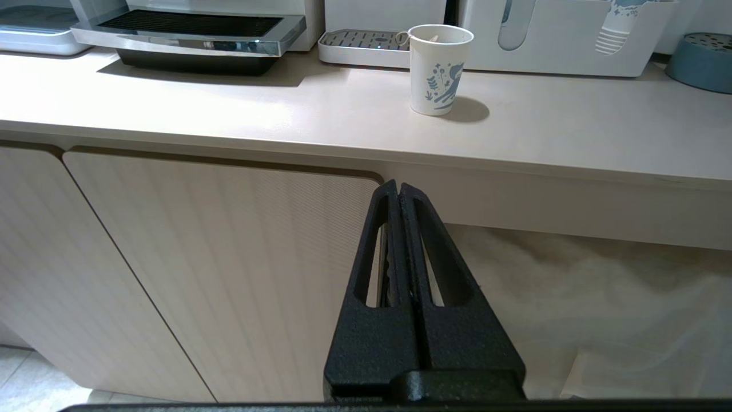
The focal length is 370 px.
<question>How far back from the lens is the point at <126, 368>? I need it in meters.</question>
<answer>0.897 m</answer>
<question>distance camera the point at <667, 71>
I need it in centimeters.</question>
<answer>57.1 cm</answer>
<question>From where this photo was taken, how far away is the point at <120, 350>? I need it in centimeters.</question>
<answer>82.7 cm</answer>
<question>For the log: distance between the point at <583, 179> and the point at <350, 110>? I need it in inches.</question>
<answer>10.8 in</answer>
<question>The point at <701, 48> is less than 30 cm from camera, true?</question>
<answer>no</answer>
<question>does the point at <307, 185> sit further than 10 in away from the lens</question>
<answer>yes</answer>
